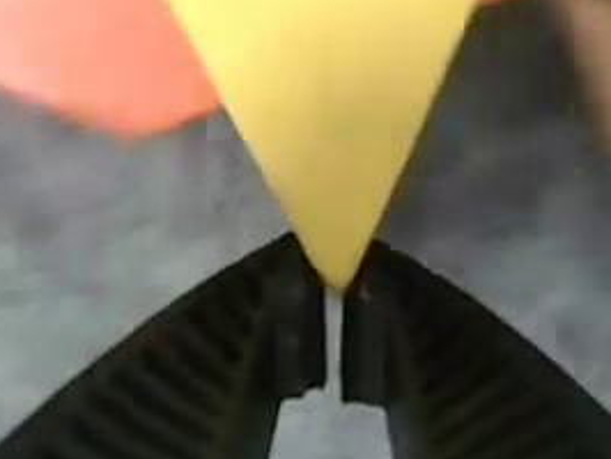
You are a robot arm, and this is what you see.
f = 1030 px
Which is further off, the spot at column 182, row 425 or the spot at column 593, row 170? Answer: My answer is the spot at column 593, row 170.
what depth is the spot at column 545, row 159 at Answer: About 120 millimeters from the camera.
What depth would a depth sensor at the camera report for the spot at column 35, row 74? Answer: 114 millimeters.
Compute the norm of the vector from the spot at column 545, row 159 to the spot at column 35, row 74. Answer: Straight line: 58 millimeters.
